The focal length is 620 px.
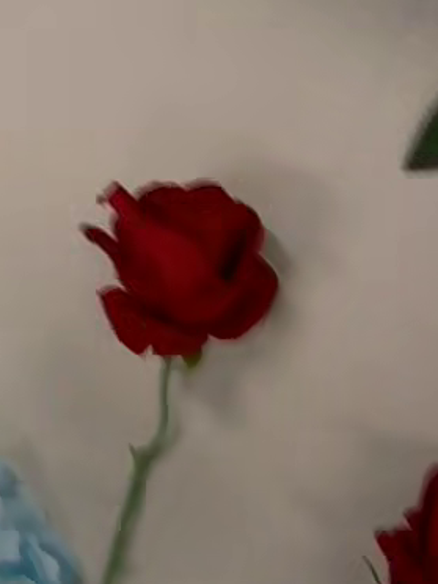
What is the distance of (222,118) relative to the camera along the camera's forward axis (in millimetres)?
325

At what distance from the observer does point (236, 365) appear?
30.6 cm

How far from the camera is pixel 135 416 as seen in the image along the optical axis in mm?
332

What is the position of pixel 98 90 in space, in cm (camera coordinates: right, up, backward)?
(-7.2, 11.9, -36.9)

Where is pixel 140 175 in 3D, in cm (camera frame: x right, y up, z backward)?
(-4.4, 6.5, -34.7)

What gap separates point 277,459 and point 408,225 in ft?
0.40

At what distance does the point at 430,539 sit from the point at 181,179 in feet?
0.69

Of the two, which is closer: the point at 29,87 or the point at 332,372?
the point at 332,372

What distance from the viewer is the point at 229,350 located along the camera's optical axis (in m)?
0.31

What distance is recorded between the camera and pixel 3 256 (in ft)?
1.30

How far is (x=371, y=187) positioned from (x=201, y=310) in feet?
0.31

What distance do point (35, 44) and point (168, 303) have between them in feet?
0.76

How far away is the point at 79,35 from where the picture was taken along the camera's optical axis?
0.38 metres

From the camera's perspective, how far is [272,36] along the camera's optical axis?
1.035 ft

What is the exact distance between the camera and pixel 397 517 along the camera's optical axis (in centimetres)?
26.2

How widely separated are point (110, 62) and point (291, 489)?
259 mm

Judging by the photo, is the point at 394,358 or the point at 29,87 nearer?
the point at 394,358

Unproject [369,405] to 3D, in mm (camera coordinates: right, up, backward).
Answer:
(65, -50, -273)

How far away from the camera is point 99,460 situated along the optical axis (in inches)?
13.41

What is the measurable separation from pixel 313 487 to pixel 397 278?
10.1 centimetres
